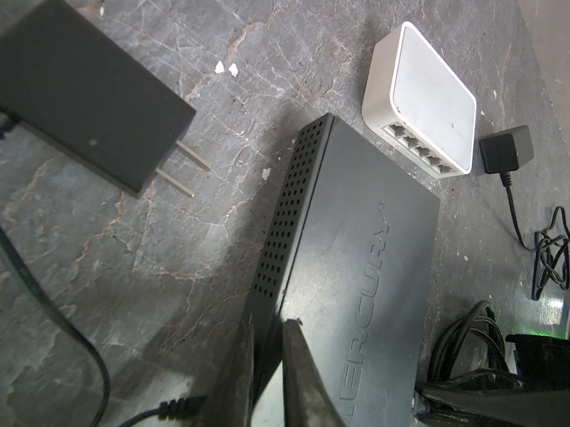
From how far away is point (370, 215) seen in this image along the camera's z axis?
12.6 cm

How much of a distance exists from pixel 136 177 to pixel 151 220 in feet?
0.095

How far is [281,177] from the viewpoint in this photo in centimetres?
13.0

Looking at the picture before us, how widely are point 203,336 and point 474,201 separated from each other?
10.62 inches

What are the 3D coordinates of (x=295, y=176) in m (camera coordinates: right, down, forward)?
(0.005, -0.017, 0.118)

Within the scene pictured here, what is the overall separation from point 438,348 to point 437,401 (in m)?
0.043

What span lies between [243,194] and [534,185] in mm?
417

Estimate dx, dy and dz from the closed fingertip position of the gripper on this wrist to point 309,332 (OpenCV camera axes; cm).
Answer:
(1.7, 0.0, 0.7)

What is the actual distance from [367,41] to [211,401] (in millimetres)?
212

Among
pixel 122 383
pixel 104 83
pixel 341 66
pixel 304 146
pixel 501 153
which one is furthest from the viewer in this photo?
pixel 501 153

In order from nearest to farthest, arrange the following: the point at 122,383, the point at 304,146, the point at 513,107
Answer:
the point at 122,383 < the point at 304,146 < the point at 513,107

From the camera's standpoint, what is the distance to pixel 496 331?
23.4 centimetres

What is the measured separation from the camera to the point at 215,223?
11.0 centimetres

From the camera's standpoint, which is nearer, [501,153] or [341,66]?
[341,66]

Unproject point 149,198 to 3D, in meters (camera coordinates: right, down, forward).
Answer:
(-0.057, -0.006, 0.095)

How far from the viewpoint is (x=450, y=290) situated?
21.6cm

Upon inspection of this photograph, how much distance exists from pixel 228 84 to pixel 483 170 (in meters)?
0.277

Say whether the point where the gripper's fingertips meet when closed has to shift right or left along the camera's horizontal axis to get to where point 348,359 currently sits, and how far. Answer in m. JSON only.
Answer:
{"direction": "right", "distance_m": 0.036}

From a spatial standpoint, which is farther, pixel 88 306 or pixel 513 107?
pixel 513 107

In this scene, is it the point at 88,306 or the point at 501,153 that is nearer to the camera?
the point at 88,306

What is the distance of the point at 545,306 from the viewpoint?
0.333 meters

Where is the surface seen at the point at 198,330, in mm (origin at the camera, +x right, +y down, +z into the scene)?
(-38, 48, 105)

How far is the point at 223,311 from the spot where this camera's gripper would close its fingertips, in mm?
26

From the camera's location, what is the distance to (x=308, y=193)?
107 mm

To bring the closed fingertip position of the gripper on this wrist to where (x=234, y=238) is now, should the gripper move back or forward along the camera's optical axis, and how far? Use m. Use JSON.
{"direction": "forward", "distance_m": 0.019}

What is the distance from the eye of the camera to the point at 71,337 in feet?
0.267

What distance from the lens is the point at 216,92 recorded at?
0.368 feet
